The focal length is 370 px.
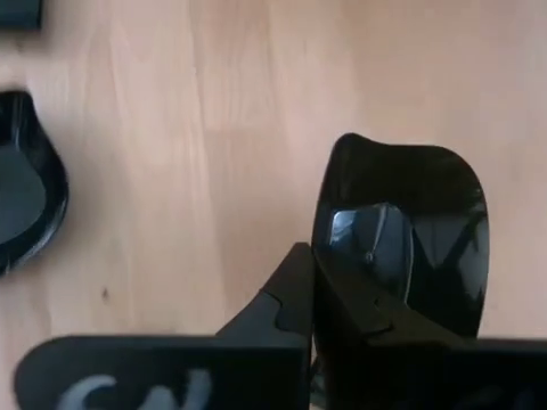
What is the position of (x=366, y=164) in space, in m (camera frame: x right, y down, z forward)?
(0.033, -0.014, 0.129)

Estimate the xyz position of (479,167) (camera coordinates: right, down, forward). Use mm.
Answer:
(129, -23, 229)

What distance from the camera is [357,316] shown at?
0.066 meters

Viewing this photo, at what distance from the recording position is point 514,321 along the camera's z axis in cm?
22.4

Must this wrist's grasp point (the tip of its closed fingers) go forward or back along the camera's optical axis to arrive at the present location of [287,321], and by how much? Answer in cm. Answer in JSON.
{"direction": "back", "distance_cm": 4.6}

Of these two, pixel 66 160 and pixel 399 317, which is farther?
pixel 66 160

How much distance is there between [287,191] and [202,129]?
0.061 m

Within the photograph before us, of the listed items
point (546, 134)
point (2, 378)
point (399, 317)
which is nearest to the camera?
point (399, 317)

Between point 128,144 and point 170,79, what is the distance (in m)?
0.045

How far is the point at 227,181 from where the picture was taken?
0.701 feet

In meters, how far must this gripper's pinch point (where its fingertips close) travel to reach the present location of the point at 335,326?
0.032

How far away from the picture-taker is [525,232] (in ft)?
0.751

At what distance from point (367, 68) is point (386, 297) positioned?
0.188 meters

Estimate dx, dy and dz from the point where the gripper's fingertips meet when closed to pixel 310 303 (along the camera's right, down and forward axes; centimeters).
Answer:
(-0.5, 0.1, -3.9)

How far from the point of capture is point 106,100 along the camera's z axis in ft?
0.688

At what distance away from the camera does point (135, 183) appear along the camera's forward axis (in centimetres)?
20.9

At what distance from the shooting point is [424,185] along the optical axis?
13.2 centimetres

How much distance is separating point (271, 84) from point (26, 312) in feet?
0.606

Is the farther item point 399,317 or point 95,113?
point 95,113

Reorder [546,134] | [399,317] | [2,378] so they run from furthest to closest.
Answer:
[546,134], [2,378], [399,317]

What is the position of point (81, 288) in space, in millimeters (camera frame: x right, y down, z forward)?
(-104, 46, 202)

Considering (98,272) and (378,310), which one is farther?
(98,272)

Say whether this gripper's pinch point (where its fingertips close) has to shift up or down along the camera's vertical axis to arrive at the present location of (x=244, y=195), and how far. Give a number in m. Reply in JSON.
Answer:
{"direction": "up", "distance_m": 0.023}

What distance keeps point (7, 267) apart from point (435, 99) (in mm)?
254

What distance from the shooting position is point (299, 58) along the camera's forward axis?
0.222 meters

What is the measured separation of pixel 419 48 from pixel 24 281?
0.876 ft

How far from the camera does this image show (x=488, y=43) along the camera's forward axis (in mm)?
235
